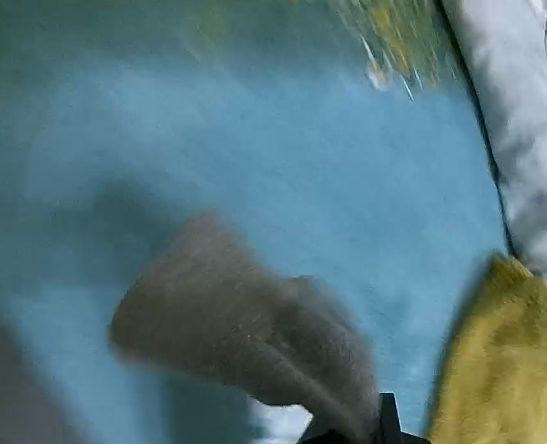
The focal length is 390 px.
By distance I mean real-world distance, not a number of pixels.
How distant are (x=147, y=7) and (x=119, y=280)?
16.5 centimetres

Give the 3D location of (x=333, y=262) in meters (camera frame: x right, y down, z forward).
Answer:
(0.040, 0.027, 0.262)

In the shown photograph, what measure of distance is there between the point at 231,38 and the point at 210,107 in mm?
54

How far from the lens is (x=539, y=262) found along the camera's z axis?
1.106ft

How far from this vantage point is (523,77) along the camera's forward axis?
13.08 inches

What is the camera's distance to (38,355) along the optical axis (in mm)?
175

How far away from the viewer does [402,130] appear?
0.30m

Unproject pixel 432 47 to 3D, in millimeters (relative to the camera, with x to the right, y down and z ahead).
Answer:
(139, -174, 327)

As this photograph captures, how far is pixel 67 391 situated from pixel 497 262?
388 mm

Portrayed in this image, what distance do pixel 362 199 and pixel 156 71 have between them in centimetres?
16.5

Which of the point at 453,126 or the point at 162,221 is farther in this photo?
the point at 453,126

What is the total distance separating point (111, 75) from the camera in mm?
200

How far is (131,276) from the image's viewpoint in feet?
0.67

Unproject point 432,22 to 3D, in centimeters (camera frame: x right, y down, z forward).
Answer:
(14.2, -20.7, 33.1)

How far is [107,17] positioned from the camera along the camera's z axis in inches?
7.87

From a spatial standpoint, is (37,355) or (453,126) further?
(453,126)

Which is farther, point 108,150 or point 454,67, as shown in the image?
point 454,67

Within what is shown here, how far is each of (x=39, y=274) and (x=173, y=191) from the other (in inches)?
3.42

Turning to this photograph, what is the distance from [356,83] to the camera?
0.28 meters

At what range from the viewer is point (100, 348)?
19.2 cm

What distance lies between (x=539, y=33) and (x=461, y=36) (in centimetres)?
10.9
